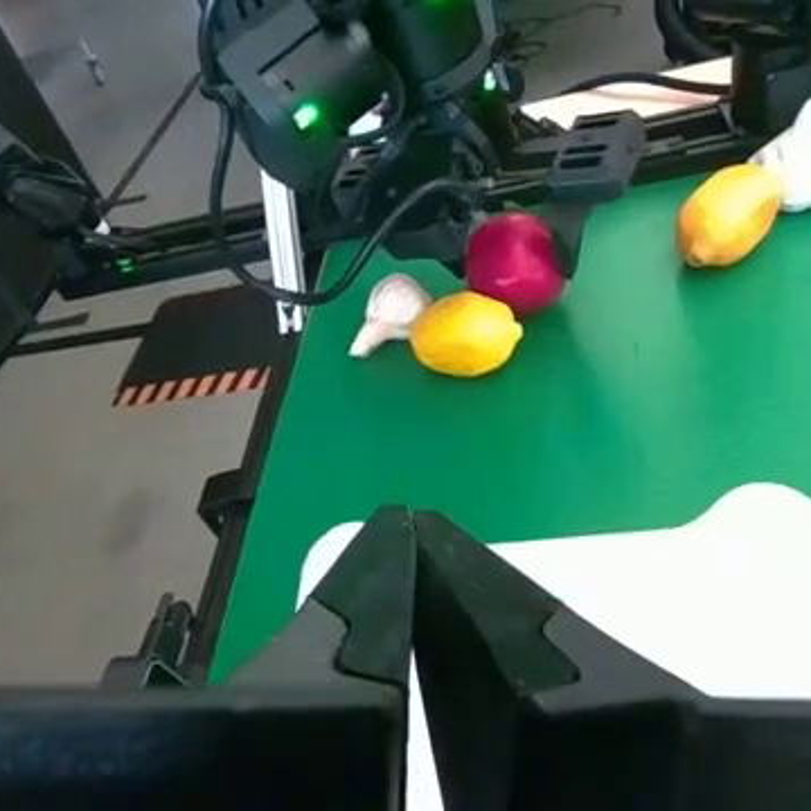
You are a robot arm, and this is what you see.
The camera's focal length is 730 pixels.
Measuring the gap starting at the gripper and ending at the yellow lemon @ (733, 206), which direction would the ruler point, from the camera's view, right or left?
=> Right
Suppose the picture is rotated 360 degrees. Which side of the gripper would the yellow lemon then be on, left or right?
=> Right
